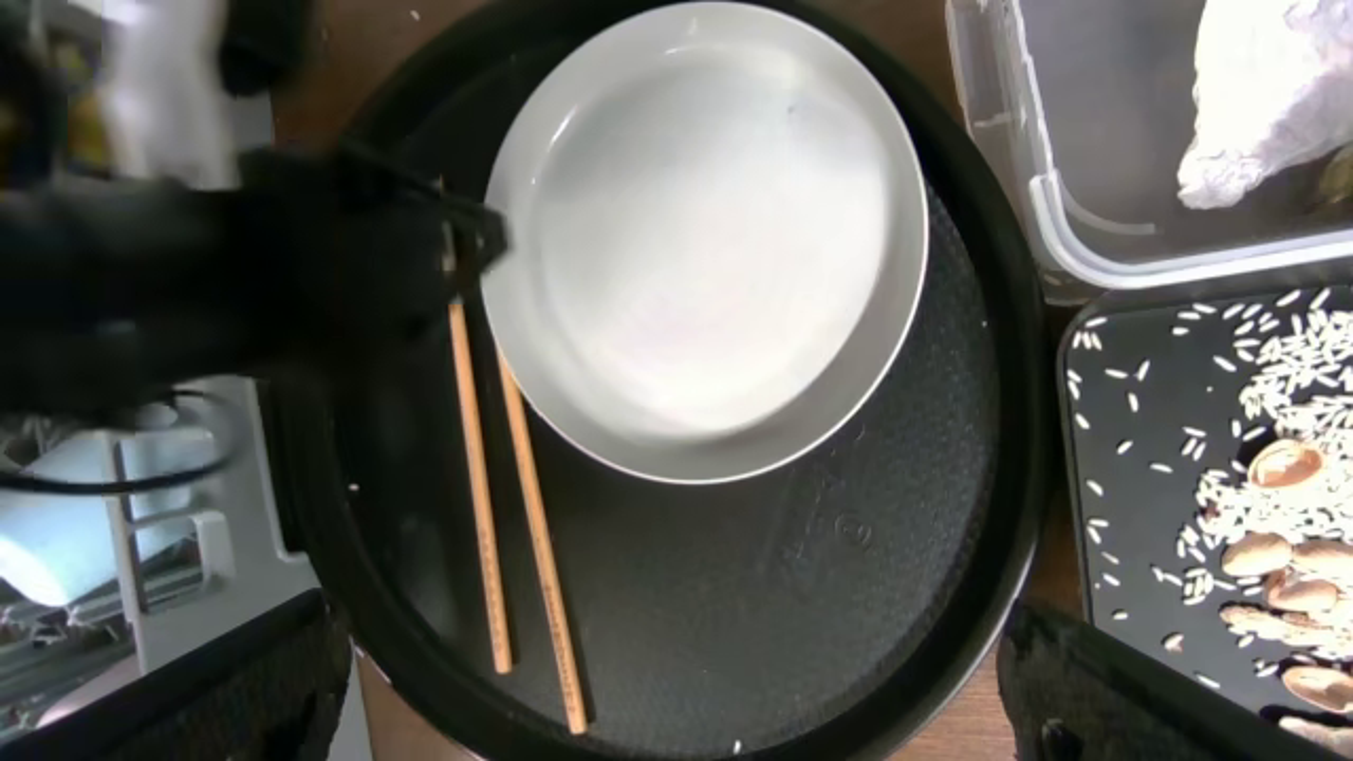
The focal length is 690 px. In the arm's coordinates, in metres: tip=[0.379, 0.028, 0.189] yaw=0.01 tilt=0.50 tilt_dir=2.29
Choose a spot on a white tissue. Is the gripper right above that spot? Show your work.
White tissue: pixel (1275, 43)
Going straight down, the gripper lands at: (837, 441)
Gap right in the image ≈ 0.128 m
Gap up in the image ≈ 0.130 m
Image right, in the arm's axes = (cos(yaw), sin(yaw)) = (cos(0.01), sin(0.01)) = (1.000, 0.010)
Image up, in the arm's axes = (-sin(yaw), cos(yaw)) = (-0.010, 1.000)
Move = gap right · image right + gap up · image up = 0.128 · (1.000, 0.010) + 0.130 · (-0.010, 1.000) = (0.127, 0.131) m
New position = tip + move = (0.379, 0.028) + (0.127, 0.131) = (0.506, 0.159) m
Length of the move = √(0.127² + 0.131²) = 0.182 m
Lined up (within 0.02 m)? 0.182 ≥ 0.02, so no
